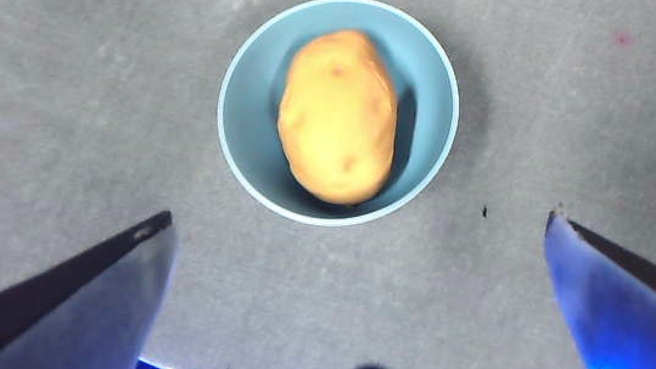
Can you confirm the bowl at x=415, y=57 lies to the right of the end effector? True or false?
True
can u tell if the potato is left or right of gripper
Looks like left.
